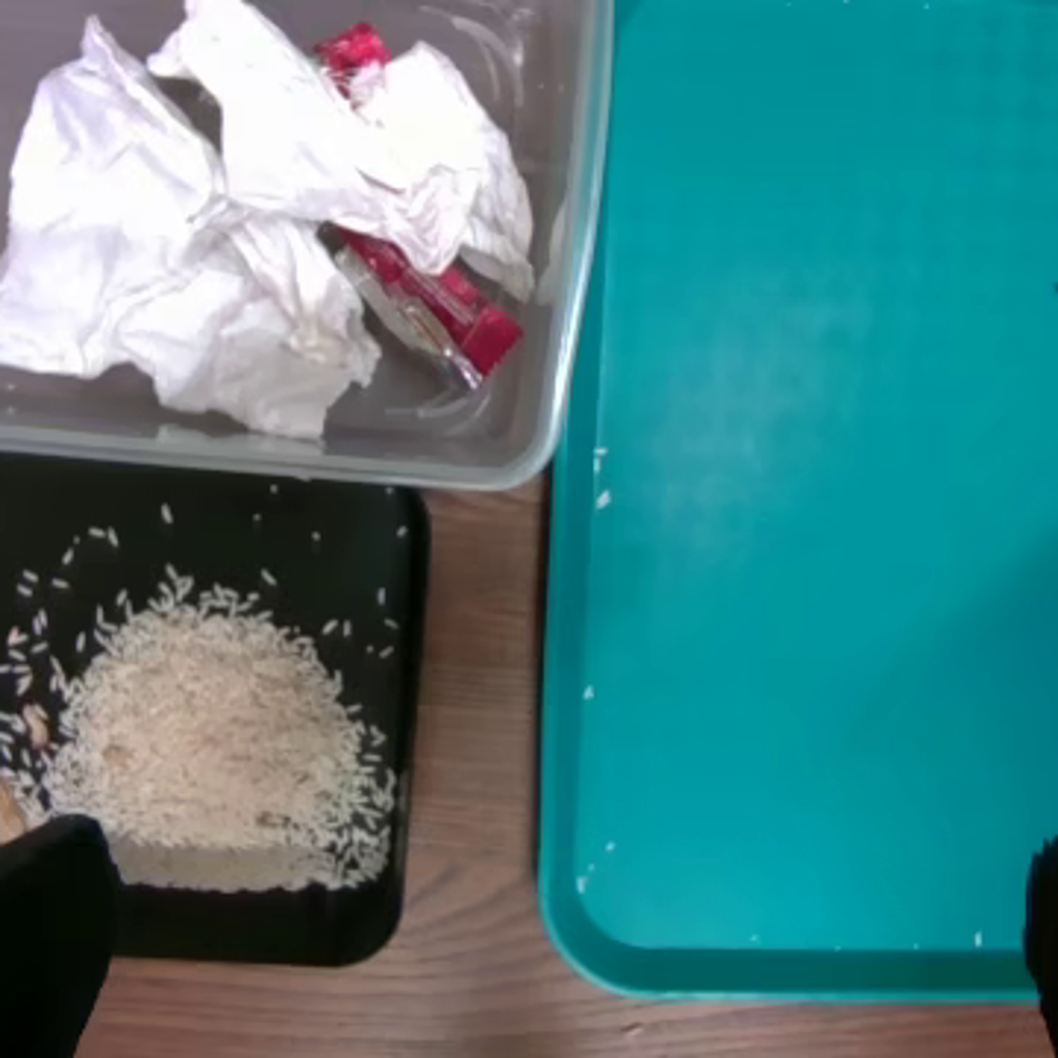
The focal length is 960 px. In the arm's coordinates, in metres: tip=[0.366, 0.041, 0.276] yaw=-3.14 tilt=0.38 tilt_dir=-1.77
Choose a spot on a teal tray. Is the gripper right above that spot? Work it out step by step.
Teal tray: pixel (936, 474)
Where the gripper would land: (518, 554)
Offset right in the image ≈ 0.167 m
Offset up in the image ≈ 0.033 m
Image right, in the arm's axes = (cos(yaw), sin(yaw)) = (cos(-3.14), sin(-3.14)) = (-1.000, -0.002)
Image up, in the arm's axes = (-sin(yaw), cos(yaw)) = (0.002, -1.000)
Move = offset right × image right + offset up × image up = 0.167 × (-1.000, -0.002) + 0.033 × (0.002, -1.000) = (-0.167, -0.033) m
New position = tip + move = (0.366, 0.041) + (-0.167, -0.033) = (0.199, 0.008) m
Distance to move = √((-0.167)² + (-0.033)²) = 0.170 m
Lined up (within 0.02 m)? 0.170 ≥ 0.02, so no
